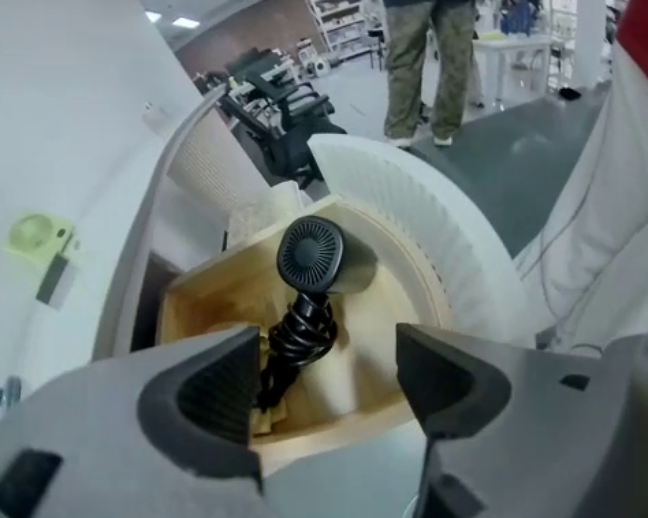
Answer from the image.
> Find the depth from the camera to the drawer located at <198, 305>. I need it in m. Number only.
0.317
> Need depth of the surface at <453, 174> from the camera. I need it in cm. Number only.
106.9
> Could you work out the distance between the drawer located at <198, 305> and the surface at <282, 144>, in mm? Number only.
1343
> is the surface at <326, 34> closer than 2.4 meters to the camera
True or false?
False.
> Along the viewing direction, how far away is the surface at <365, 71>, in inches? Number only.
122.0
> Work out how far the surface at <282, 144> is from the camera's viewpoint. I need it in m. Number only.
1.311
